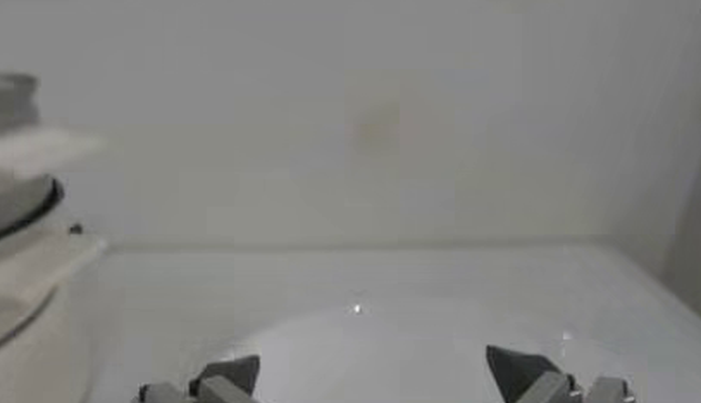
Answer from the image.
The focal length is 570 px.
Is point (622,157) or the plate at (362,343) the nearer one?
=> plate at (362,343)
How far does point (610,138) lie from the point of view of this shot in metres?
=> 0.645
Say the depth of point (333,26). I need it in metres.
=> 0.603
